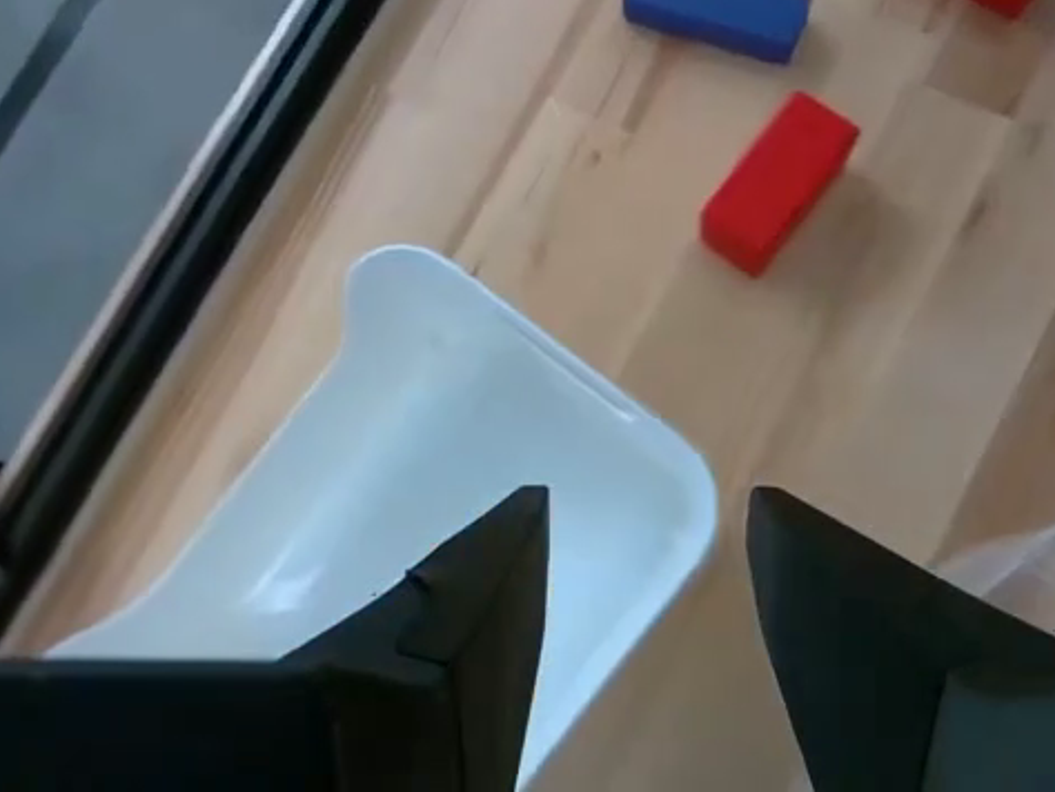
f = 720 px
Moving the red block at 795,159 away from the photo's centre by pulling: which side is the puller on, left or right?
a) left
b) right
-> b)
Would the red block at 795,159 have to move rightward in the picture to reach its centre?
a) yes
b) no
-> b)
